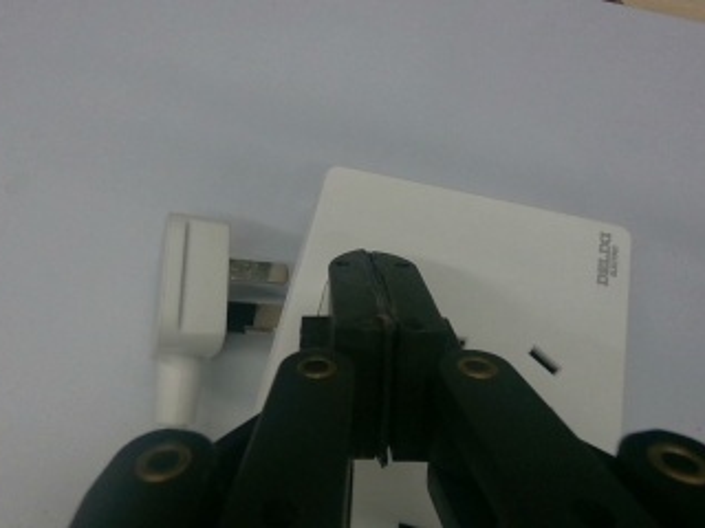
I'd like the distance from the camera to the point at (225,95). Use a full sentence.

From where the picture was taken, the point at (225,95) is about 0.169 m away.

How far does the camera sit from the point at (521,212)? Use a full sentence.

The point at (521,212) lies at roughly 0.131 m from the camera.

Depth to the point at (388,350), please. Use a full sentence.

Along the camera's viewing axis, the point at (388,350) is 0.076 m out.

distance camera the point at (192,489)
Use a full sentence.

The depth at the point at (192,489) is 0.052 m.

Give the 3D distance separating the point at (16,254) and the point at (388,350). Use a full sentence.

The actual distance between the point at (16,254) and the point at (388,350) is close to 0.135 m.

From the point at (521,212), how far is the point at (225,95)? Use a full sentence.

Between the point at (521,212) and the point at (225,95), the distance is 0.109 m.

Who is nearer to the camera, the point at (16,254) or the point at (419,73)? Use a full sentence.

Of the point at (16,254) and the point at (419,73), the lower depth value goes to the point at (16,254).

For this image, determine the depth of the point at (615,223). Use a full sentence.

Relative to the camera, the point at (615,223) sits at a depth of 0.157 m.

